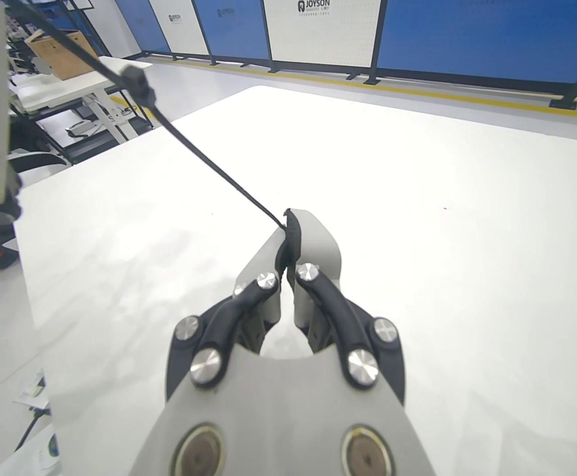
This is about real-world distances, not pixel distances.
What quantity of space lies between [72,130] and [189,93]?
1166 millimetres

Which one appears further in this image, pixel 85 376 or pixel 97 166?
pixel 97 166

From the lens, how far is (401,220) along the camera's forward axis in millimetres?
224

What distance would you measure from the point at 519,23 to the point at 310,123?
2.005m

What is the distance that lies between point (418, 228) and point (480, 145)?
7.19 inches

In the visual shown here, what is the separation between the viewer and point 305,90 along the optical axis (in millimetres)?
1961

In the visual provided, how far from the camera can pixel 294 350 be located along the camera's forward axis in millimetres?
156

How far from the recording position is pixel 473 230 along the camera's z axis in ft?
0.675

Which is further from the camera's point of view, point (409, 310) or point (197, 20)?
point (197, 20)

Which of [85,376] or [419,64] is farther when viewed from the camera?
[419,64]

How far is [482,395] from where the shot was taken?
13.1 cm

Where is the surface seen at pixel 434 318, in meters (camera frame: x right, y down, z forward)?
(0.114, 0.072, 0.162)

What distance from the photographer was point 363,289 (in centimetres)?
18.2

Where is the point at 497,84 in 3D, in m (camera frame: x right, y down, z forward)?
(1.539, -1.068, 1.522)

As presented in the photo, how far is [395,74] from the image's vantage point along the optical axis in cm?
182.5

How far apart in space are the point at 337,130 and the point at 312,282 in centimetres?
34.1

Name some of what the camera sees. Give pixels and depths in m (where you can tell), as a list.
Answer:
- white counter (405, 181): 0.259 m
- black zip tie (217, 168)

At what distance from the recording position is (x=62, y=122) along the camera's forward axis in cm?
168.4
